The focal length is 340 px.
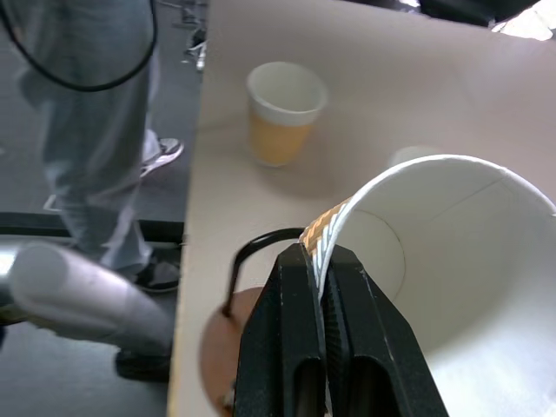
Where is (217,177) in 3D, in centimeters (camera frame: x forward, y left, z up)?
(35.1, 5.8, 3.2)

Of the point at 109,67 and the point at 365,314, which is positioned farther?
the point at 109,67

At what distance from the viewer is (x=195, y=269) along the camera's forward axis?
0.29 m

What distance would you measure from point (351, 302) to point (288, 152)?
296 mm

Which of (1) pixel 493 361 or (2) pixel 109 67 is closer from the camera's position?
(1) pixel 493 361

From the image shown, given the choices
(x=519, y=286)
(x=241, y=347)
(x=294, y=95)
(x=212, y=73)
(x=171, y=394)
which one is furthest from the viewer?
(x=212, y=73)

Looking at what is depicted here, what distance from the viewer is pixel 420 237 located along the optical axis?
133 millimetres

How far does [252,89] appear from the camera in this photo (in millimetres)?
306

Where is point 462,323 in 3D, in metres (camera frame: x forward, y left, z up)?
(0.120, -0.066, -0.040)

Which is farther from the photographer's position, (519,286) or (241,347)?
(519,286)

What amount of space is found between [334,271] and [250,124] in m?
0.28

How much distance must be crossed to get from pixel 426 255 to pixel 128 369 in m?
0.91

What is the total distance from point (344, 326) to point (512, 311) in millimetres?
78

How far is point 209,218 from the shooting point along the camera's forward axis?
325mm

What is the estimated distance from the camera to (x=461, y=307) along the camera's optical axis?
12.1 centimetres

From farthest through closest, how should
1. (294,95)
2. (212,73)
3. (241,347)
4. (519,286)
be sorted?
(212,73) → (294,95) → (519,286) → (241,347)

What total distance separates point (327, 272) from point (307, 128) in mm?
270

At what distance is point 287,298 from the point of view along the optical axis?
0.219ft

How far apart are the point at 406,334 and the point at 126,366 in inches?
37.20

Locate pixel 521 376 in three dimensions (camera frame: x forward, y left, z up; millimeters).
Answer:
(104, -75, -51)

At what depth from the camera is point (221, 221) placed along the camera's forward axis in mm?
325

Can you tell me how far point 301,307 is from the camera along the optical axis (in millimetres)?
65

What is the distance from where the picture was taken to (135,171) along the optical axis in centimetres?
70.9
